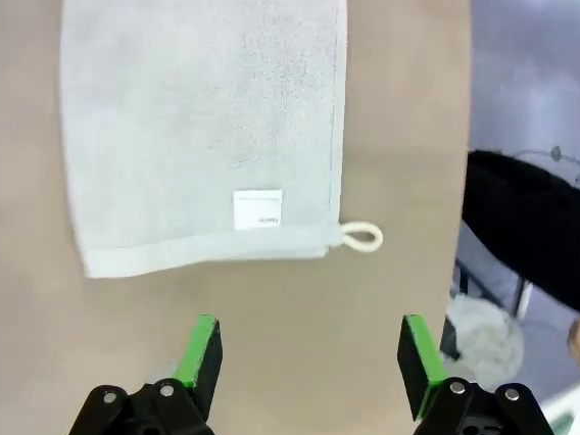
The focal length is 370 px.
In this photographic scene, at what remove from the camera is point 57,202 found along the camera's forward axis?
0.214 metres

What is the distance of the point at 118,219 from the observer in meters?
0.227

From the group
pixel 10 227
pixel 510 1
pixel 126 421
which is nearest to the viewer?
pixel 126 421

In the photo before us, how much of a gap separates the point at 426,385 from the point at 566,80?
6.214ft

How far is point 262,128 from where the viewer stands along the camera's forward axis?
0.231 m

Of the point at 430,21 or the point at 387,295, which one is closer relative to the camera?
the point at 430,21

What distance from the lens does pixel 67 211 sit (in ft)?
0.715

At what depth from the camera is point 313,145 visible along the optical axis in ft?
0.794

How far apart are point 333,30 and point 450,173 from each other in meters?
0.143

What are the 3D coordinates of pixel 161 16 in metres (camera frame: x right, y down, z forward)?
(-0.079, -0.124, 0.195)

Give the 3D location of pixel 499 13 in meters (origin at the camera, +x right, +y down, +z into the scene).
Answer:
(0.831, -0.832, 1.154)

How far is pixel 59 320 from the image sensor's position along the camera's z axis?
237mm

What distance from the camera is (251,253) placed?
0.838ft

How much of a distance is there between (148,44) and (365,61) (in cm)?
14.1

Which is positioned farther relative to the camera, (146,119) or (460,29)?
(460,29)

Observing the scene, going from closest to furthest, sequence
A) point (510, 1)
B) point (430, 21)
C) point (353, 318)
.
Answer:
point (430, 21)
point (353, 318)
point (510, 1)

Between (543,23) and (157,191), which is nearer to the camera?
(157,191)

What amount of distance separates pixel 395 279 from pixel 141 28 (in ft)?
0.863

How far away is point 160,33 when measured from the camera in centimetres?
19.8

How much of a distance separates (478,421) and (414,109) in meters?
0.219

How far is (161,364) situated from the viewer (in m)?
0.267

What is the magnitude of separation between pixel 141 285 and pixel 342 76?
0.654 ft

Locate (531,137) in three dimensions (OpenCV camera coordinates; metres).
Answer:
(1.045, -0.363, 1.343)
